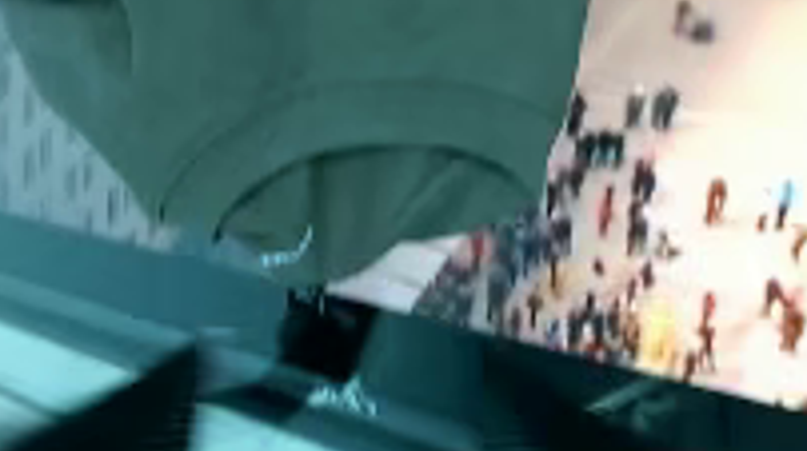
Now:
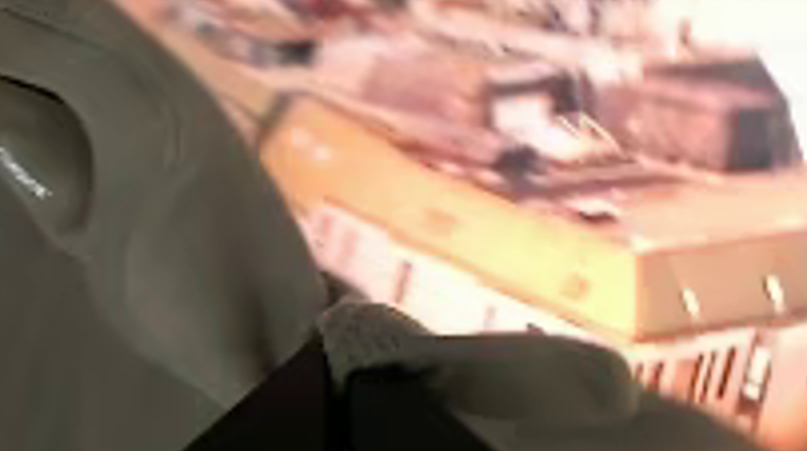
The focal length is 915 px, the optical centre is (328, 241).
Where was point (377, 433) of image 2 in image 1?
on the gripper
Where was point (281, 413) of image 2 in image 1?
on the gripper
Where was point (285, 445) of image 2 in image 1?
on the gripper
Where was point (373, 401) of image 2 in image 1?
on the gripper
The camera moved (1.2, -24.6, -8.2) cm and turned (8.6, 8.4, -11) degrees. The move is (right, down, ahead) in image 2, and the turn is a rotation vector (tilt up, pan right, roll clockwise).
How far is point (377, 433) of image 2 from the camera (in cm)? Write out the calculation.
Match in image 1: it moves with the camera, so can't triangulate
Estimated depth ≈ 14.9 cm
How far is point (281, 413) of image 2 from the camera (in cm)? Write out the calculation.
Match in image 1: it moves with the camera, so can't triangulate
Estimated depth ≈ 15.4 cm
